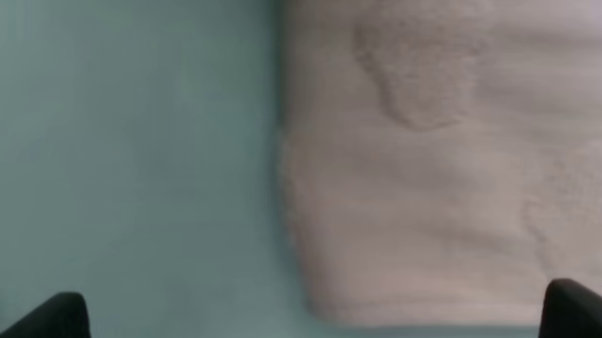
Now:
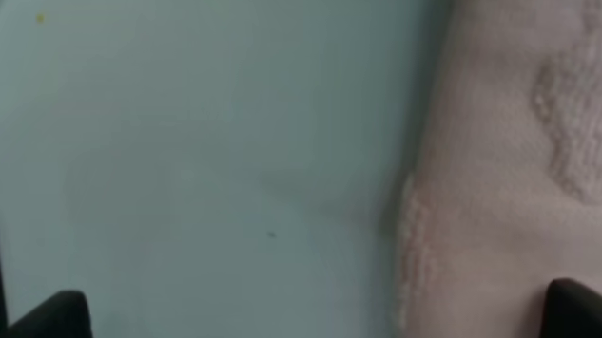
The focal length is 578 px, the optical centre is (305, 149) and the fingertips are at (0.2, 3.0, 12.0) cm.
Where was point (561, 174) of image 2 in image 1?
[390, 109]
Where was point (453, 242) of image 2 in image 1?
[317, 173]
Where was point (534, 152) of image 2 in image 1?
[366, 95]
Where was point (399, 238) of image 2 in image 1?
[279, 177]
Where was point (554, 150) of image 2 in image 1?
[381, 91]
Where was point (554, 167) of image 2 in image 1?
[384, 105]
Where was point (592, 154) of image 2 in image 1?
[409, 90]
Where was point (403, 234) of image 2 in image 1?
[281, 173]
